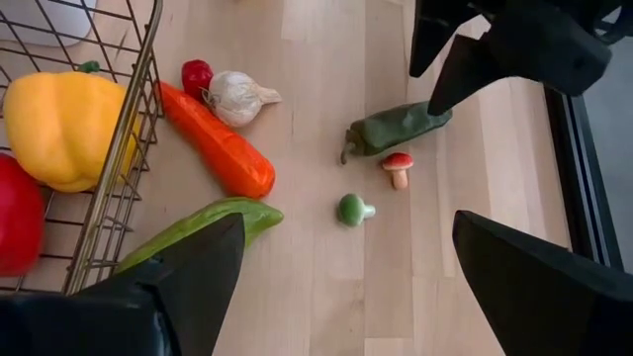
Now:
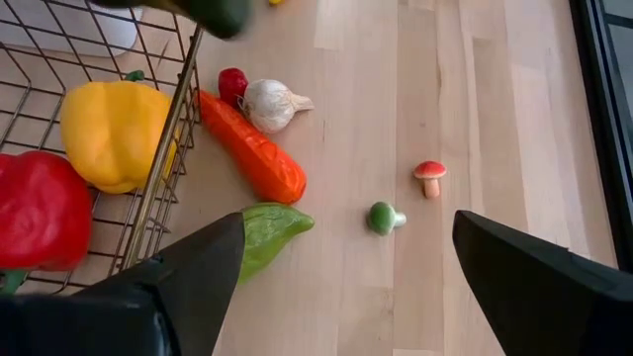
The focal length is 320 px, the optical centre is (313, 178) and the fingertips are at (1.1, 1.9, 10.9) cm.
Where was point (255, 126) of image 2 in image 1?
[221, 119]
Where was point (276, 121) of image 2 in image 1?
[243, 114]
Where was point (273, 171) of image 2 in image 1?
[241, 165]
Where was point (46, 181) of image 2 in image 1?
out of view
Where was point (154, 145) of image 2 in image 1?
[109, 140]
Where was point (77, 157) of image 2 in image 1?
[25, 154]
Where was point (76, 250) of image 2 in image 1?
[26, 254]
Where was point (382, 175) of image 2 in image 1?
[350, 167]
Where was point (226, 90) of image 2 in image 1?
[190, 83]
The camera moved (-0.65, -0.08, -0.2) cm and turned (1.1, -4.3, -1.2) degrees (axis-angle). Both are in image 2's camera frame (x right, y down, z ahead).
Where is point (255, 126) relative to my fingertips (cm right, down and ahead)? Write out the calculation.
Match in image 1: (221, 119)
Lens distortion: small
Corrected for the turn = (221, 119) rotated by (-1.1, 4.3, 1.2) degrees = (248, 125)
Disparity in x = 248 - 255 = -7 px, too small to triangulate
Estimated depth ≈ 28.6 cm
Right of the camera = (x - centre x) * depth / focal length = (255 - 313) * 28.6 / 320 = -5.2 cm
Down from the camera = (y - centre y) * depth / focal length = (126 - 178) * 28.6 / 320 = -4.6 cm
From the fingertips = (right, down, depth) - fingertips = (-5.2, -4.6, 28.6) - (1.1, 1.9, 10.9) = (-6.3, -6.5, 17.7) cm
Between the fingers? no
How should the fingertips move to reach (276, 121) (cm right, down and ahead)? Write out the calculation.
Match in image 1: (243, 114)
Lens distortion: small
Corrected for the turn = (243, 114) rotated by (-1.1, 4.3, 1.2) degrees = (269, 120)
Disparity in x = 269 - 276 = -7 px, too small to triangulate
Estimated depth ≈ 28.1 cm
Right of the camera = (x - centre x) * depth / focal length = (276 - 313) * 28.1 / 320 = -3.2 cm
Down from the camera = (y - centre y) * depth / focal length = (121 - 178) * 28.1 / 320 = -5.0 cm
From the fingertips = (right, down, depth) - fingertips = (-3.2, -5.0, 28.1) - (1.1, 1.9, 10.9) = (-4.3, -6.9, 17.2) cm
Between the fingers? no
